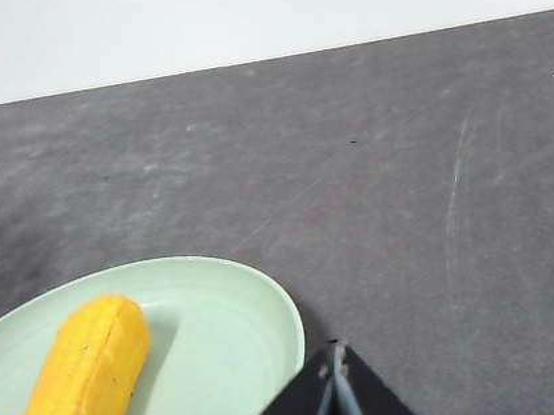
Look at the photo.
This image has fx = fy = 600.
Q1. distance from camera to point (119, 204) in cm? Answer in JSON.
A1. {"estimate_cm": 50.5}

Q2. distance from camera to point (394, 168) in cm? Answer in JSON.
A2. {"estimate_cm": 45.2}

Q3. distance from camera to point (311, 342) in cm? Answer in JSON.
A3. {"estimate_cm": 31.1}

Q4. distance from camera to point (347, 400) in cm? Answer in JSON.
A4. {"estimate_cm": 10.1}

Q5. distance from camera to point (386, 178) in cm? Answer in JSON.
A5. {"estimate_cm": 44.3}

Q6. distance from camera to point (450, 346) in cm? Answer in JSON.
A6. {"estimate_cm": 28.3}

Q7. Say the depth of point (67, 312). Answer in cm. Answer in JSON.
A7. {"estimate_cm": 35.8}

